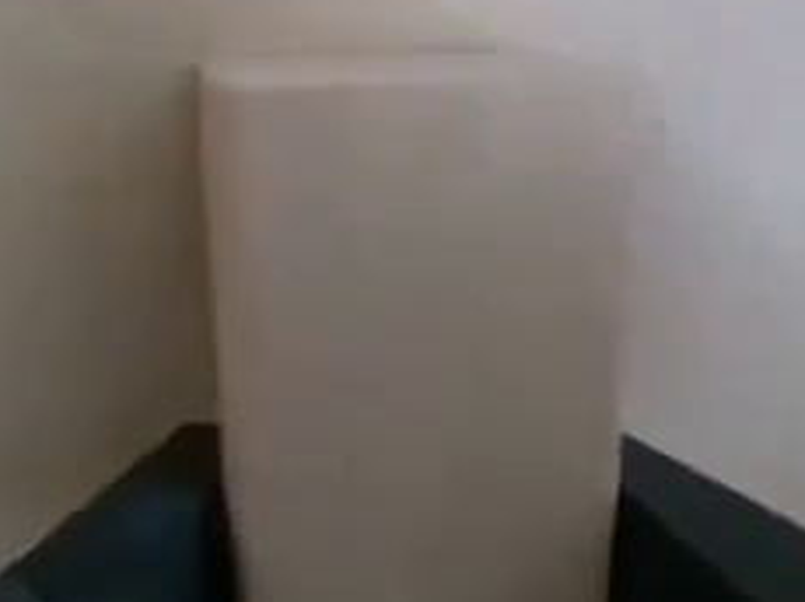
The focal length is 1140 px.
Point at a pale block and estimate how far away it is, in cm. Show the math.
Position in the image: (418, 194)
Edge pixels: (225, 446), (617, 446)
Size in pixels = 617 - 225 = 392 px
Physical size: about 2.9 cm
Depth = focal length * physical size / size in pixels = 1140 * 2.9 / 392 = 8.4 cm
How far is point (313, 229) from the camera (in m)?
0.079
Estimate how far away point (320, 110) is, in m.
0.078
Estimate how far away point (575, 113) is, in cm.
7.9
